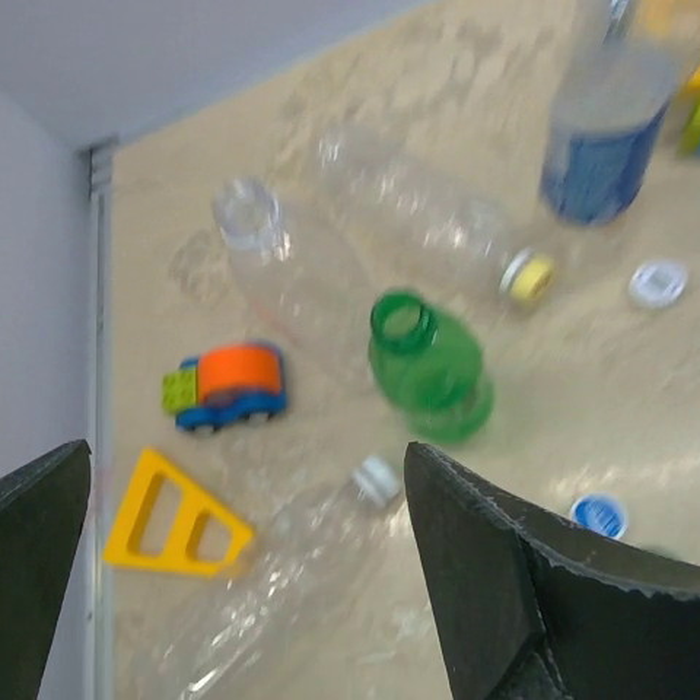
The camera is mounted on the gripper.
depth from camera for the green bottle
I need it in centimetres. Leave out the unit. 27.5
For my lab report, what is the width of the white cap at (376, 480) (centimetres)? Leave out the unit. 3.0
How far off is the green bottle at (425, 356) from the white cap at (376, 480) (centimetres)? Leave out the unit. 12.2
